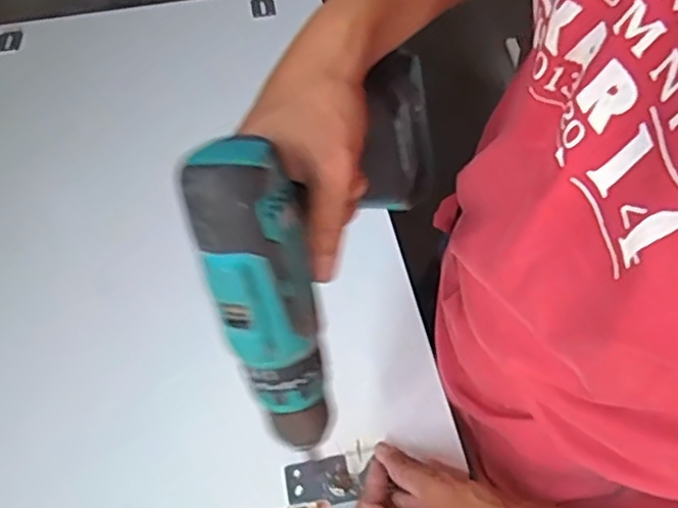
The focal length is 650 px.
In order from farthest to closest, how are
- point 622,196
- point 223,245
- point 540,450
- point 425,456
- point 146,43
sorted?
point 146,43
point 425,456
point 540,450
point 223,245
point 622,196

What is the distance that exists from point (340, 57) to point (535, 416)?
25.1 cm

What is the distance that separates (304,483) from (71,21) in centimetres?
76.5

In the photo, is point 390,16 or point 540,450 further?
point 540,450

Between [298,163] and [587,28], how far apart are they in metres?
0.15

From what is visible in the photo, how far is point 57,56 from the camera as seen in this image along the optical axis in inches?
35.43

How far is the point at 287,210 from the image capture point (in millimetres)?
306

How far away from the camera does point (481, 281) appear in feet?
1.24

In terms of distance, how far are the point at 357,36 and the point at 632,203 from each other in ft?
0.57

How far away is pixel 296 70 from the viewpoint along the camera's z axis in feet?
1.15

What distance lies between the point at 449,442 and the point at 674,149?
1.088ft

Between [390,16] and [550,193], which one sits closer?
[550,193]

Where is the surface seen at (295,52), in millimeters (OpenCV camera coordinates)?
(-24, -112, 361)

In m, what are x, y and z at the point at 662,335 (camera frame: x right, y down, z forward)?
(0.128, 0.032, 0.260)

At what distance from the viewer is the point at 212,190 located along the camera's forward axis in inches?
11.18

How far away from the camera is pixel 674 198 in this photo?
9.36 inches

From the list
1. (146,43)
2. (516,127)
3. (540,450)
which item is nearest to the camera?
(516,127)

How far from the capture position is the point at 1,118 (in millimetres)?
843

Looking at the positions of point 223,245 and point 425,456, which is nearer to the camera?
point 223,245

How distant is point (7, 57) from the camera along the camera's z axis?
87.4 cm

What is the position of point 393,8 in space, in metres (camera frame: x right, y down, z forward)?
(0.031, -0.142, 0.374)

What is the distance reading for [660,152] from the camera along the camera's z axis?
0.24 metres

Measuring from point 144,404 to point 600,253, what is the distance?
2.053 feet
